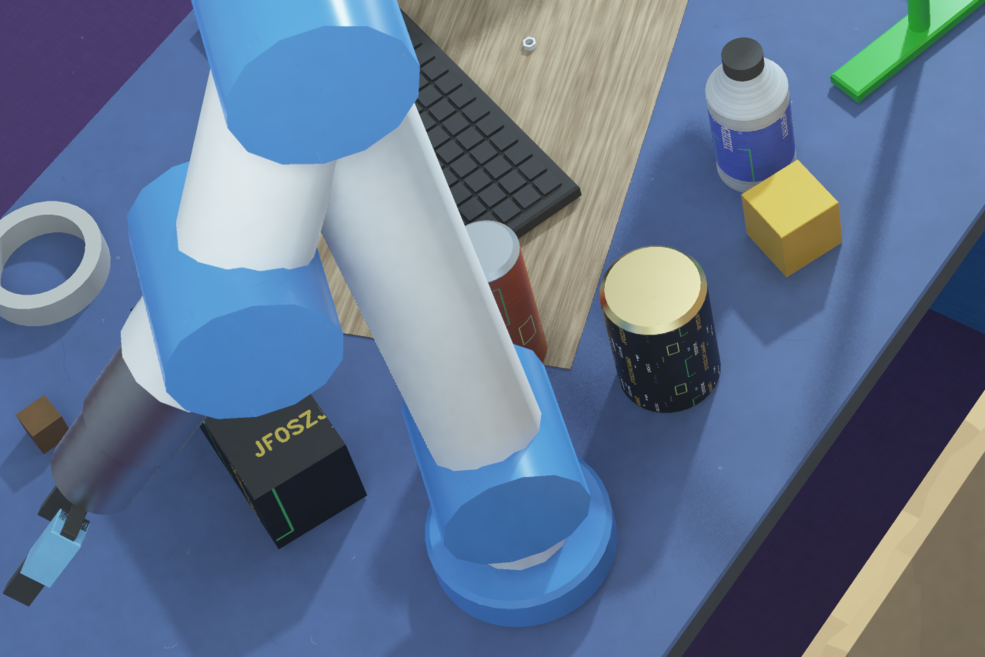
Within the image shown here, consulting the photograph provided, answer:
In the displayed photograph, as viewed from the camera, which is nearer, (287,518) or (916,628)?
(916,628)

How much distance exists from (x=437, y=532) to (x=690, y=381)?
8.13 inches

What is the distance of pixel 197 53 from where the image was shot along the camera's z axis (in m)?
2.02

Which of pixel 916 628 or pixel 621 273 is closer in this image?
pixel 916 628

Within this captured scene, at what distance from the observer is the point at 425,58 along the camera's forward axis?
1.95 metres

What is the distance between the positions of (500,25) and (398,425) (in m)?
0.38

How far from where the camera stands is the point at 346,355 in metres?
1.83

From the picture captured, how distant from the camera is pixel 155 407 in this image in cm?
138.4

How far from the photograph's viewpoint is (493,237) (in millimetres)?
1696

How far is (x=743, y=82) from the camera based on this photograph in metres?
1.76

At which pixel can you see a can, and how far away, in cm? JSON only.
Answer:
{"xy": [661, 328], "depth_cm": 166.3}

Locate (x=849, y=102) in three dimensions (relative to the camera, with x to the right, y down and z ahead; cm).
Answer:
(27.3, -17.2, 187.9)

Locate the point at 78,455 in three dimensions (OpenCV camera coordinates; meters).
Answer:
(-0.243, 0.074, 1.444)

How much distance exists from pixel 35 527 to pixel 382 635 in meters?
0.28

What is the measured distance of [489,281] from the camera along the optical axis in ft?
5.51

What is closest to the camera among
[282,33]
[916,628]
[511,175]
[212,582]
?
[282,33]

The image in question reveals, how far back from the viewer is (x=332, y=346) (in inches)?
52.22

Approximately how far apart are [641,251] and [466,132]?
0.844 feet
